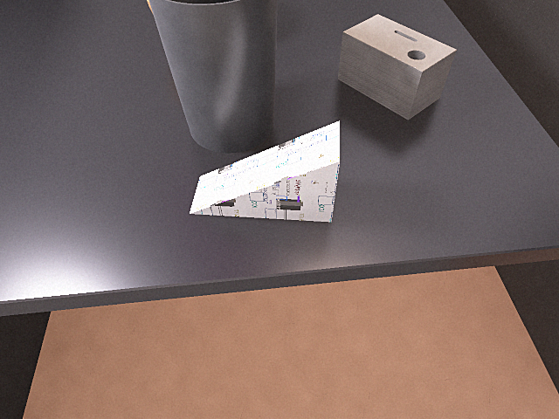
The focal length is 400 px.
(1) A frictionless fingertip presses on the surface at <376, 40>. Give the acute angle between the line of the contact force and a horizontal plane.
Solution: 90 deg.
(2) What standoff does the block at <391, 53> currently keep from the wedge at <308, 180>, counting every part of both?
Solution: 165 millimetres.
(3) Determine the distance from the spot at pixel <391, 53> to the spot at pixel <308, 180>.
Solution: 246 millimetres.
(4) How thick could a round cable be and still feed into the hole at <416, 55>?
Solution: 23 millimetres.
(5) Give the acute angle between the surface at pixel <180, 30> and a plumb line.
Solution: 2 deg.
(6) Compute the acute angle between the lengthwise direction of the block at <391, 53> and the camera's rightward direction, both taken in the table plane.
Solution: 49 deg.
